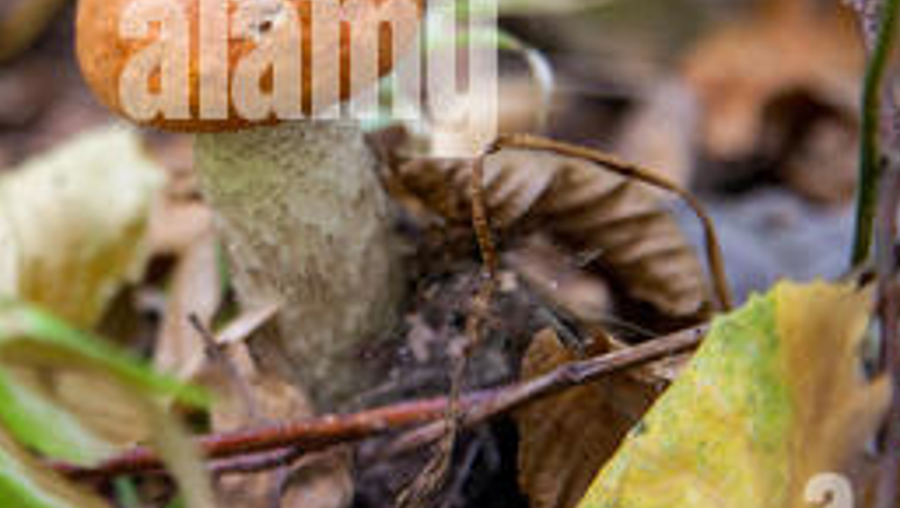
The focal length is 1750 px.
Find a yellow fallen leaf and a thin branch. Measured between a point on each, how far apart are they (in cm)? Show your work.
Yellow fallen leaf: pixel (733, 460), depth: about 24.0 cm
Thin branch: pixel (383, 415), depth: about 26.7 cm
Gap in the image plane: about 4.7 cm
Depth gap = 26.7 - 24.0 = 2.7 cm
Distance = sqrt(gap in the image plane^2 + depth gap^2) = sqrt(4.7^2 + 2.7^2) = 5.4 cm
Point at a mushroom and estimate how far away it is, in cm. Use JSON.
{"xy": [267, 89], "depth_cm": 25.5}
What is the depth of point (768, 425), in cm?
24.1
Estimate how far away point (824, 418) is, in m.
0.237
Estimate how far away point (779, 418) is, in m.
0.241
